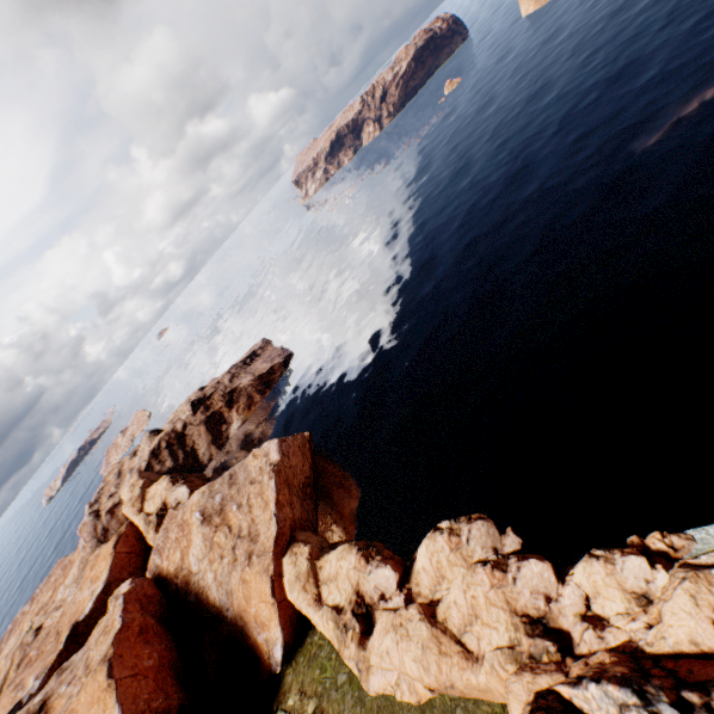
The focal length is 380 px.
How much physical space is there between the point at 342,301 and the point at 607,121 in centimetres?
5049

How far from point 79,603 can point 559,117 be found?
106204 millimetres

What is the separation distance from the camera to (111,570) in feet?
184

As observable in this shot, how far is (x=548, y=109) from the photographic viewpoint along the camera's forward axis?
66945 mm

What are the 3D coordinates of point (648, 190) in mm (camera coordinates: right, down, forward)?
(30050, -17130, 39354)

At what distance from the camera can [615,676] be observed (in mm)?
15133

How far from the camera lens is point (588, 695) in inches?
627

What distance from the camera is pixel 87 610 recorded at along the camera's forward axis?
52303mm

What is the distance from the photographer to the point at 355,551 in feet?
107

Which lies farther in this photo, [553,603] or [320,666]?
[320,666]

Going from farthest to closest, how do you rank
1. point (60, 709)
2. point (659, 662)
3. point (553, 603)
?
point (60, 709) → point (553, 603) → point (659, 662)

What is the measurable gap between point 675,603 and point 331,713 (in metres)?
23.8

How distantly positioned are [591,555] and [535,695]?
8.55 meters

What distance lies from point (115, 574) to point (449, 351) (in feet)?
189

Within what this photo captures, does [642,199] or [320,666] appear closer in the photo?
[320,666]

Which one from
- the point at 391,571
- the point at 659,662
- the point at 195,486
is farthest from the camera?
the point at 195,486

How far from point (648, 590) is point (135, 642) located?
142 ft

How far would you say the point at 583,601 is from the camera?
2127 centimetres

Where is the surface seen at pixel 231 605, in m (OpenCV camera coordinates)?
(-12.96, 25.64, 38.99)

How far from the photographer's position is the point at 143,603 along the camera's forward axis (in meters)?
44.9

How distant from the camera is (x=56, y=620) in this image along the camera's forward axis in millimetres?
58257

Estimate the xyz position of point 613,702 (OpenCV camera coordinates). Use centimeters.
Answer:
(1004, 1354, 1462)

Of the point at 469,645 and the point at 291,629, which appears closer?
the point at 469,645
